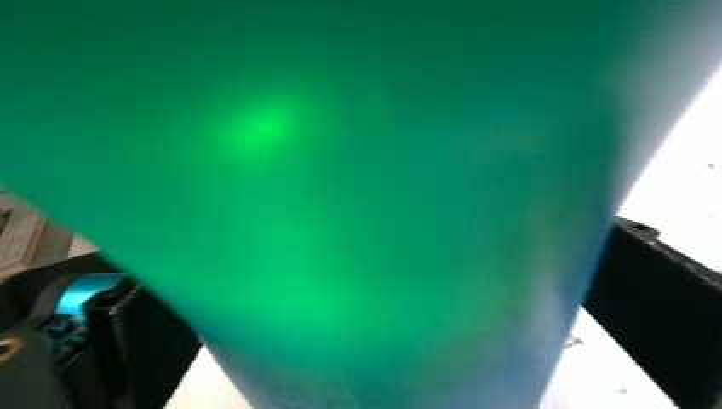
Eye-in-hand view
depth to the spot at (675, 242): 17.0 cm
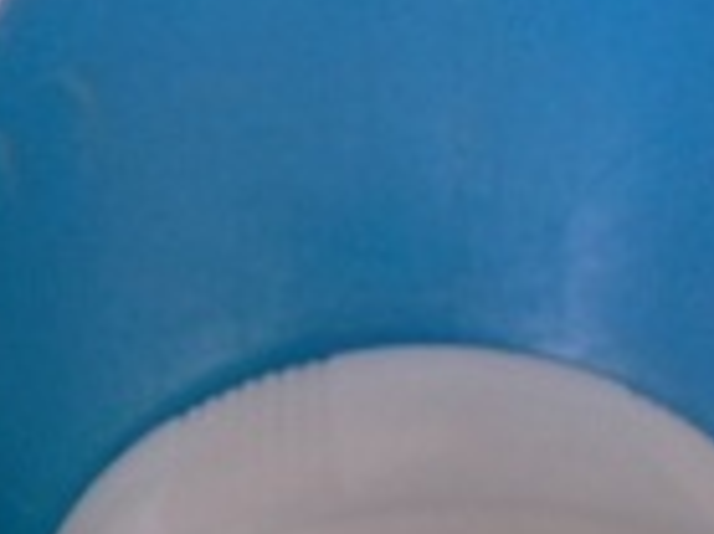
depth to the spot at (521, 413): 6.9 cm
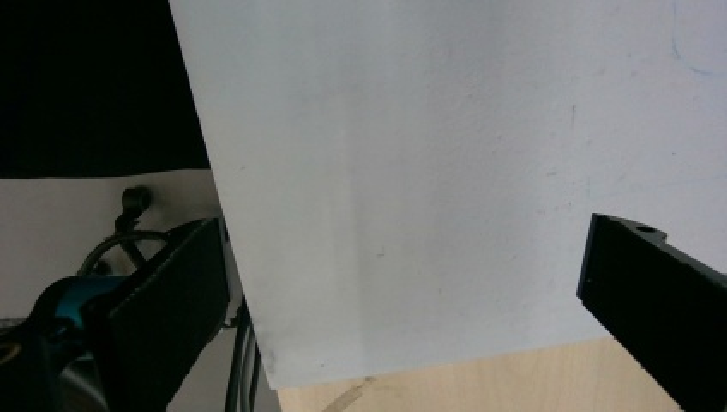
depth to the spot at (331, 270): 26.5 cm
